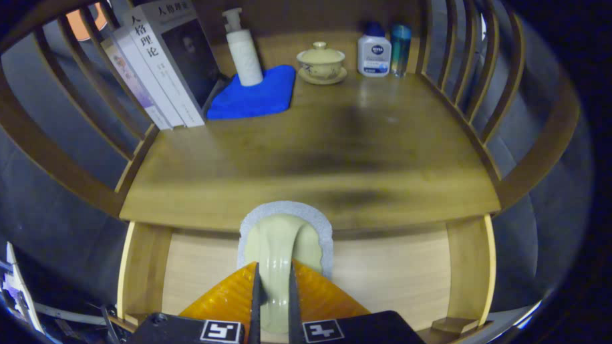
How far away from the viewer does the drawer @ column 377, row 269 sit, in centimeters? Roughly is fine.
28 centimeters from the camera.
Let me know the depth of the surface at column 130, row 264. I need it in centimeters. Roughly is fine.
20 centimeters.
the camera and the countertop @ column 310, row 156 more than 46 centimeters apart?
Nope.
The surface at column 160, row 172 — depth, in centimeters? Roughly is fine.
That's 27 centimeters.
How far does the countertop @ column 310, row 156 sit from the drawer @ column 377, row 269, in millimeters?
Looks like 214 millimeters.
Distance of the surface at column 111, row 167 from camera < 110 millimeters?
Nope.
